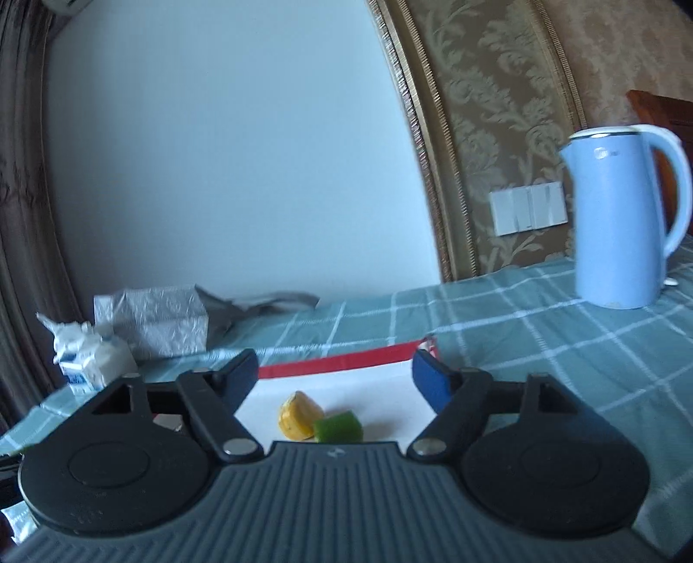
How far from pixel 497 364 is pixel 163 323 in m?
0.520

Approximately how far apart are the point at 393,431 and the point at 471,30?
2.362 feet

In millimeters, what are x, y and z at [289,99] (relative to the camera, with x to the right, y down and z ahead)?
(-102, -402, 658)

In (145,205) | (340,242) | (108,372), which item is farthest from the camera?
(145,205)

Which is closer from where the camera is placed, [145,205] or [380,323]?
[380,323]

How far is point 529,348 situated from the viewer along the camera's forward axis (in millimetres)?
297

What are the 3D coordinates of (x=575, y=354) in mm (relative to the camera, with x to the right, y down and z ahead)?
(246, 81, 254)

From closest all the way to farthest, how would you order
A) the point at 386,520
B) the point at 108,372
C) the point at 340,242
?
the point at 386,520
the point at 108,372
the point at 340,242

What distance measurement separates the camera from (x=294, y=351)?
446mm

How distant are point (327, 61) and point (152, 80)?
0.526m

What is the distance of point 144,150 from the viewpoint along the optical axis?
2.491ft

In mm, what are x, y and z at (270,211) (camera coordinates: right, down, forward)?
(-150, -150, 737)

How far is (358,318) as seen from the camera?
0.510 metres

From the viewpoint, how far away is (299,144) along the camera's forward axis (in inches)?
26.87

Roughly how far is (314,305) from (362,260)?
0.176 m

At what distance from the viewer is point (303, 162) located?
691mm

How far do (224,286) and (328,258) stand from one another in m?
0.292

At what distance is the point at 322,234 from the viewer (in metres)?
0.727

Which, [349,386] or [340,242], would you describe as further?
[340,242]

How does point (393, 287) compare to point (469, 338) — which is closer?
point (469, 338)

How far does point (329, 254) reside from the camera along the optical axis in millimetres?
736

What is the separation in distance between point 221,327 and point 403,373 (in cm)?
36.7

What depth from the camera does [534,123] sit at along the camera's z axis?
511mm
